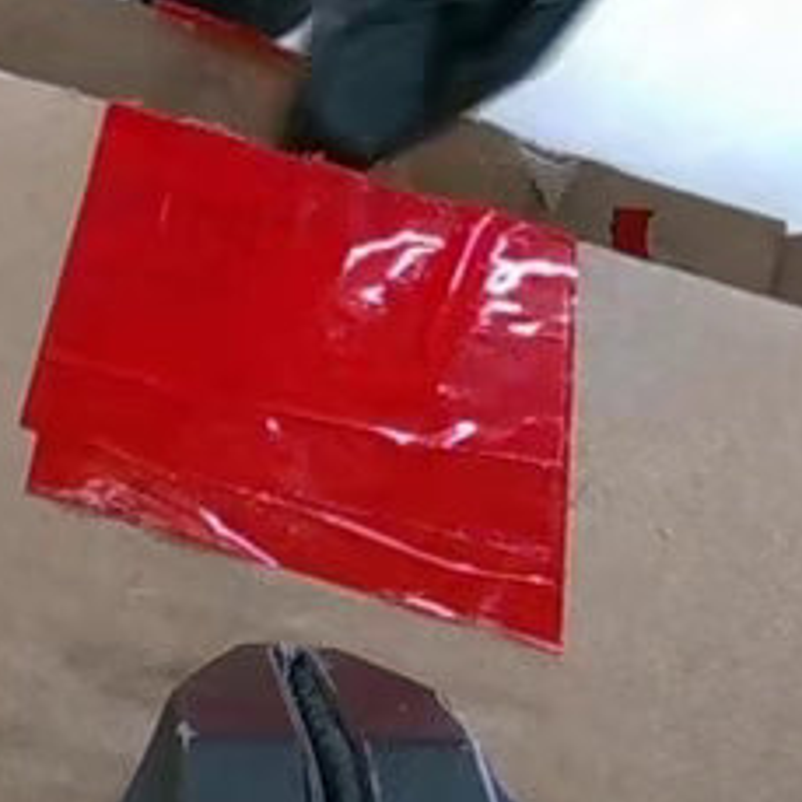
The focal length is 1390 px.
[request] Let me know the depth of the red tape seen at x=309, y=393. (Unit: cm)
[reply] 11.7 cm
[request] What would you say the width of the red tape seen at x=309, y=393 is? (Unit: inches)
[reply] 1.8 in
